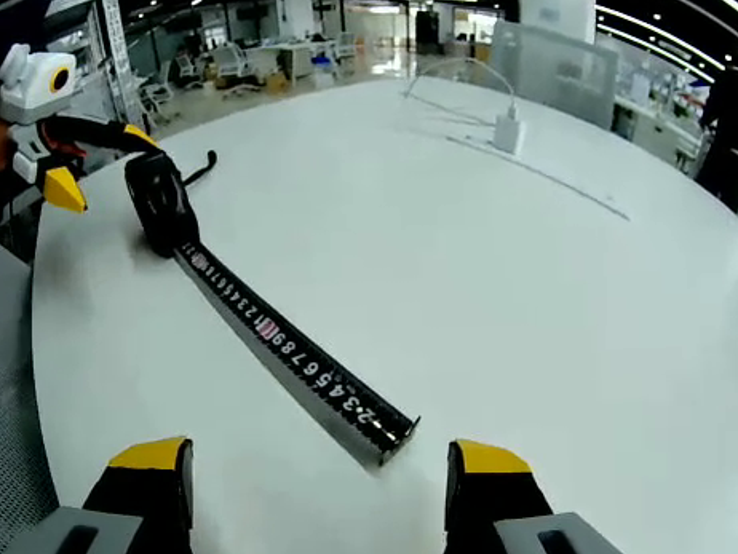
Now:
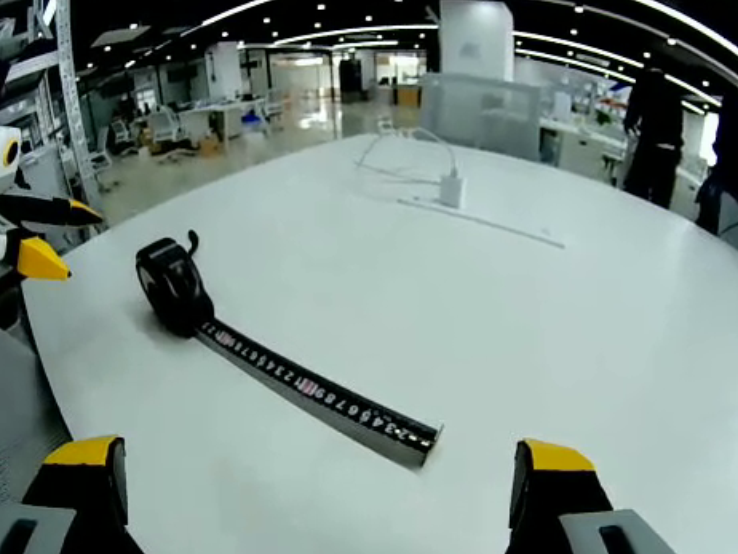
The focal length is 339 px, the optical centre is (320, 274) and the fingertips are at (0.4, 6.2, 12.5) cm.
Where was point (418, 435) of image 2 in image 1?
[385, 423]
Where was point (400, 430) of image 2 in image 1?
[363, 409]
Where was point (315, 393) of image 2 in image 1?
[273, 338]
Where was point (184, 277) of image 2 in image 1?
[161, 188]
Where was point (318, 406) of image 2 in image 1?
[271, 355]
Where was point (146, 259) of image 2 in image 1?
[132, 170]
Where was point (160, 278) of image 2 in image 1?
[142, 190]
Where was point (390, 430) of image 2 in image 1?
[350, 406]
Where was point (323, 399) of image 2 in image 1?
[280, 348]
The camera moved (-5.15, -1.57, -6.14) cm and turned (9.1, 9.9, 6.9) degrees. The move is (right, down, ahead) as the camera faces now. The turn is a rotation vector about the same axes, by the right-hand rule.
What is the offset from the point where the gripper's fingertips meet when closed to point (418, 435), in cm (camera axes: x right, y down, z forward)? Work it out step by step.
Same point in image 1: (385, 423)
Lens distortion: too large to triangulate
Depth by eye ≈ 20.5 cm
Right of the camera ≈ 6.6 cm
Down from the camera ≈ 10.9 cm
Offset = (right, down, depth) − fingertips = (6.6, 10.9, 20.5) − (0.4, 6.2, 12.5) = (6.2, 4.7, 8.0) cm
Is that point where the fingertips would close? no
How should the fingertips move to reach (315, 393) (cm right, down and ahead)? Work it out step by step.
Same point in image 1: (273, 338)
Lens distortion: small
Without the rotation = (273, 338) rotated by (-9.1, -9.9, -6.9) degrees = (220, 409)
Disparity in x = 220 − 315 = -95 px
Pixels from centre = 220 − 320 = -100 px
Depth = (focal length × move right − pixels from centre × move ahead) ÷ disparity = (339 × (-5.15) − (-100) × (-6.14)) ÷ (-95) = (-1745.85 − 614) ÷ (-95) = -2359.85 ÷ (-95) = 24.8 cm
Right of the camera ≈ -0.4 cm
Down from the camera ≈ 9.1 cm
Offset = (right, down, depth) − fingertips = (-0.4, 9.1, 24.8) − (0.4, 6.2, 12.5) = (-0.8, 2.9, 12.3) cm
Is that point where the fingertips would close? no
